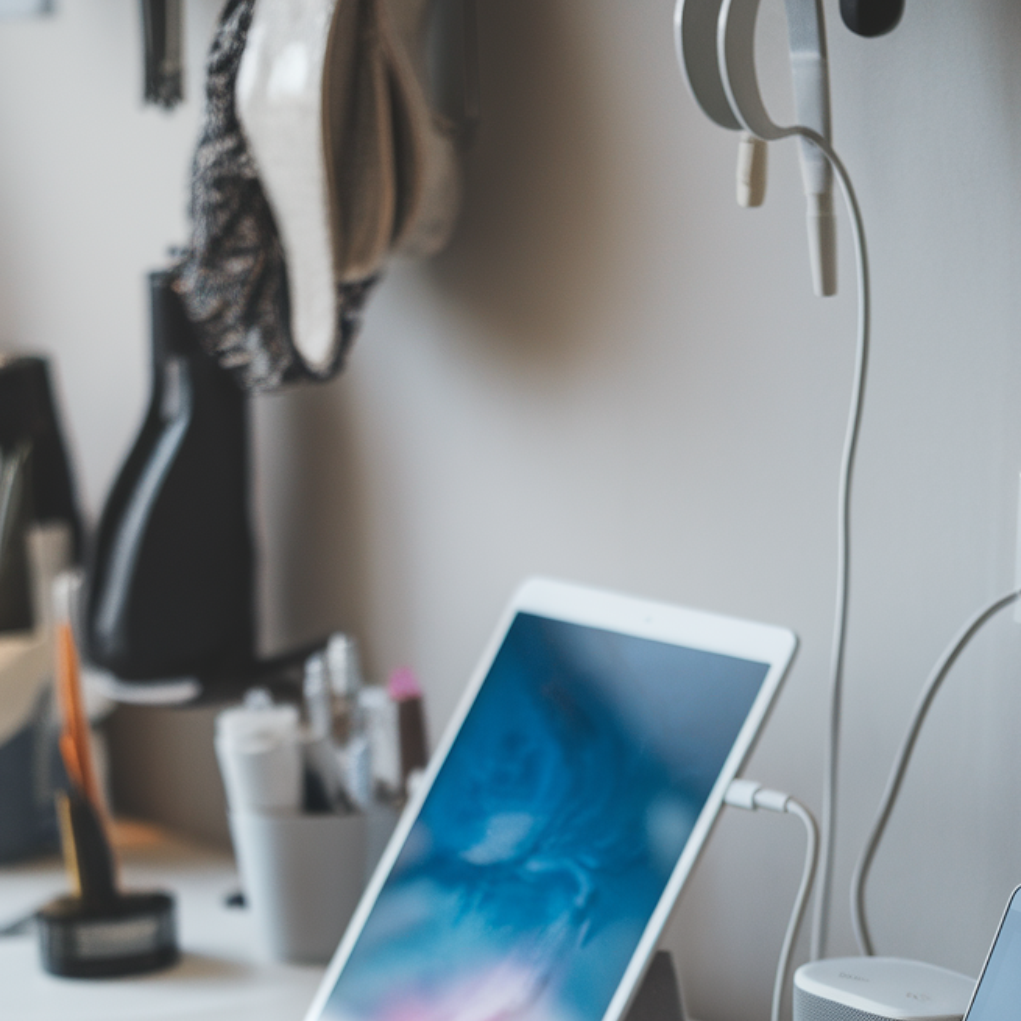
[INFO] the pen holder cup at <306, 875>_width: 0.07 meters
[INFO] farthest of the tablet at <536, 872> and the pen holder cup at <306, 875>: The pen holder cup
